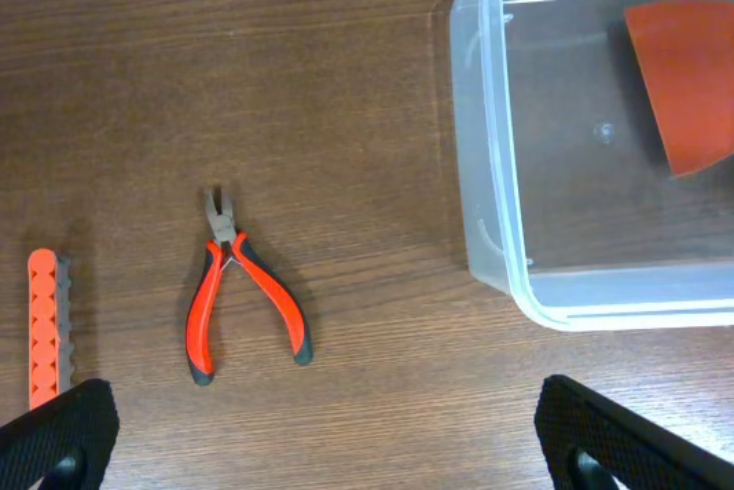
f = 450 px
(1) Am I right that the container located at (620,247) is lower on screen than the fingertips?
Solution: No.
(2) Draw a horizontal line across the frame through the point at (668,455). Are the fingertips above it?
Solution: Yes.
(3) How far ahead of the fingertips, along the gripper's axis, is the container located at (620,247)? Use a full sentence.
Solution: Looking down the gripper's axis, the fingertips are behind the container located at (620,247) by 16.1 centimeters.
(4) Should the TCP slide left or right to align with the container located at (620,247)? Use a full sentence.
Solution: In this image, the container located at (620,247) sits on the gripper's right.
